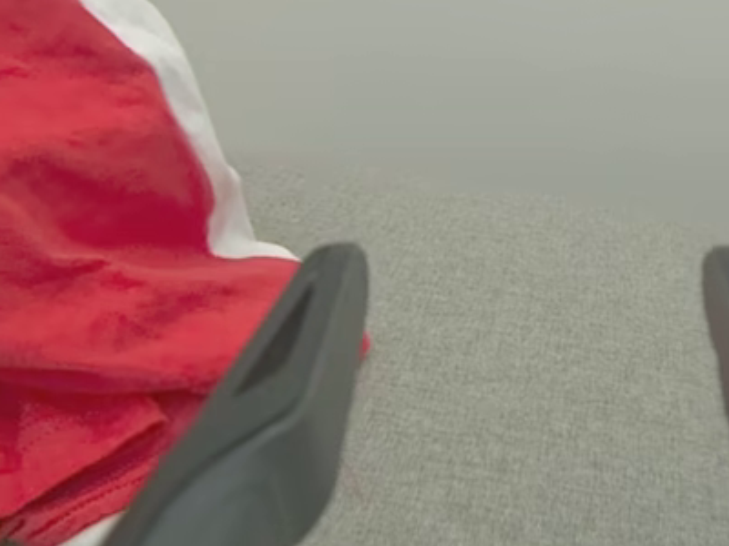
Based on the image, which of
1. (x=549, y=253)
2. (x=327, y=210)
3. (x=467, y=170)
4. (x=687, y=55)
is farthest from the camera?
(x=467, y=170)

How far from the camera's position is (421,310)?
33.6 centimetres

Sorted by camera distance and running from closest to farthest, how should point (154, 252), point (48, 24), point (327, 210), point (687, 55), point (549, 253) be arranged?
point (48, 24) → point (154, 252) → point (549, 253) → point (327, 210) → point (687, 55)

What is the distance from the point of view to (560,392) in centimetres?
29.4

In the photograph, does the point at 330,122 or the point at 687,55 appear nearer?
the point at 687,55

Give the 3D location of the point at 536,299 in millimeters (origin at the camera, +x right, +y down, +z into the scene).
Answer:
(66, 11, 342)

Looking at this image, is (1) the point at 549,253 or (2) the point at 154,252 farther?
(1) the point at 549,253

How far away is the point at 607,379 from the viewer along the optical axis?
29.8 centimetres

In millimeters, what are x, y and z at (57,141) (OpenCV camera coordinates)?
(-74, -33, 238)

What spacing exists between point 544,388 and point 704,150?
442 mm

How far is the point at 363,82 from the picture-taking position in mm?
734

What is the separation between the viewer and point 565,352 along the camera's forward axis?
0.312m

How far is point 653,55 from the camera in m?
0.638

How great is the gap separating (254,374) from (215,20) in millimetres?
703

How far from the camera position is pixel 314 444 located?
0.086m

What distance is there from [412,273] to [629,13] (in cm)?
37.3

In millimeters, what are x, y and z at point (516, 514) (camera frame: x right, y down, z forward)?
(43, 68, 251)

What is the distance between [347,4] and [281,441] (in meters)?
0.661

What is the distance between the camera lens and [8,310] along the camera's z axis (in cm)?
22.8

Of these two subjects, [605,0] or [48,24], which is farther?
[605,0]

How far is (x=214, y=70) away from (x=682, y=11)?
388 millimetres

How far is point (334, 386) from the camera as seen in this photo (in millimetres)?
91

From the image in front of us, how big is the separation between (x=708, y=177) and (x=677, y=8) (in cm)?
14.1
